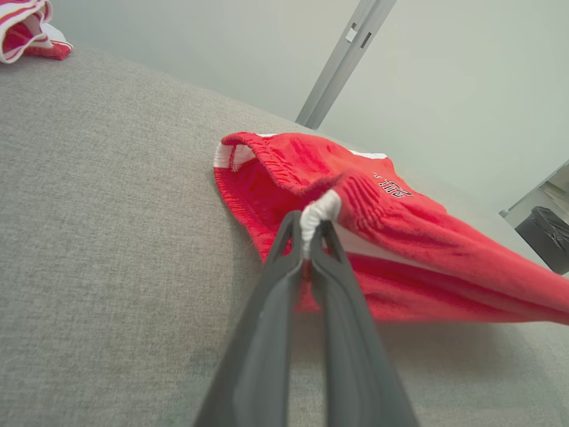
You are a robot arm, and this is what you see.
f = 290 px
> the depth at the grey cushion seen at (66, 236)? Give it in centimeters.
15.7 cm.
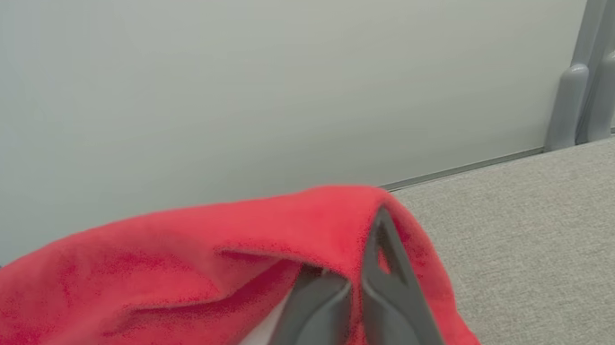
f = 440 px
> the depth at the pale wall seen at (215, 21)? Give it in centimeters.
50.5 cm.
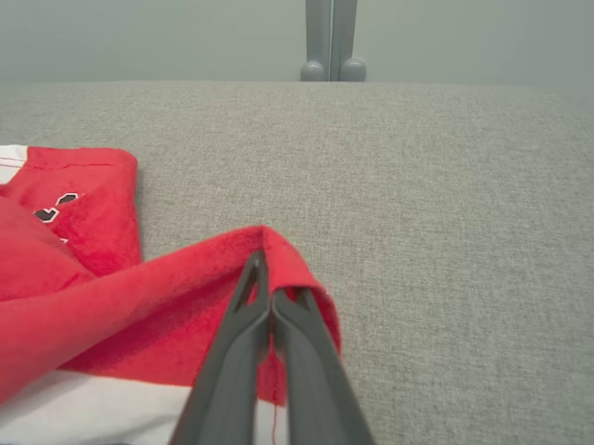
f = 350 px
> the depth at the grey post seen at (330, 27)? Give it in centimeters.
54.2 cm.
